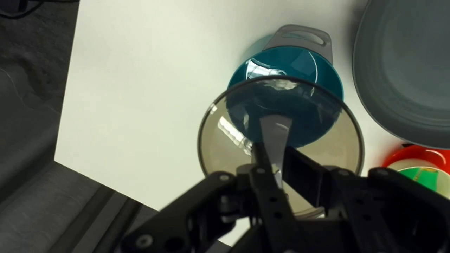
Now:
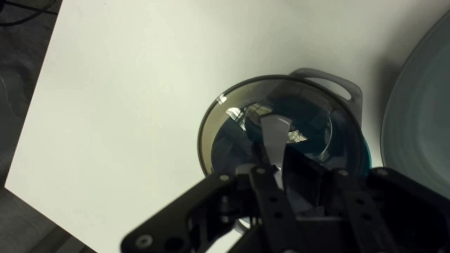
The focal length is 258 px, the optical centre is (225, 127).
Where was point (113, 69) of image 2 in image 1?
[131, 47]
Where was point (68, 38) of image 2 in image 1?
[90, 25]
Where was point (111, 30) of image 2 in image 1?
[125, 14]
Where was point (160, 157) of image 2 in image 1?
[181, 115]
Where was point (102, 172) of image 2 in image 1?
[135, 135]
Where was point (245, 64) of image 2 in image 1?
[241, 26]
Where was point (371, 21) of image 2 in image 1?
out of view
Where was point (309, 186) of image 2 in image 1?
on the gripper
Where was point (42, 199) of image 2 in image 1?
[89, 165]
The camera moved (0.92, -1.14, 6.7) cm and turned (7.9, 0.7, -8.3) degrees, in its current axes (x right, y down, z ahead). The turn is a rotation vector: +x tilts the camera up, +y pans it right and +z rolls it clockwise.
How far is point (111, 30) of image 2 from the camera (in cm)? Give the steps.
Same point in image 1: (125, 14)
Lens distortion: small
Without the rotation = (125, 14) rotated by (-7.9, -0.7, 8.3) degrees = (141, 41)
Parallax in x = 141 - 111 = 30 px
Pixels from centre = 141 - 225 = -84 px
Depth = (focal length * move right - pixels from centre * move ahead) / parallax = (258 * 0.92 - (-84) * 6.7) / 30 = (237.36 - (-562.8)) / 30 = 800.16 / 30 = 26.7 cm
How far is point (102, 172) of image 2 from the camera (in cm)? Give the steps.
Same point in image 1: (135, 135)
Lens distortion: small
Without the rotation = (135, 135) rotated by (-7.9, -0.7, 8.3) degrees = (128, 157)
Parallax in x = 128 - 102 = 26 px
Pixels from centre = 128 - 225 = -97 px
Depth = (focal length * move right - pixels from centre * move ahead) / parallax = (258 * 0.92 - (-97) * 6.7) / 26 = (237.36 - (-649.9)) / 26 = 887.26 / 26 = 34.1 cm
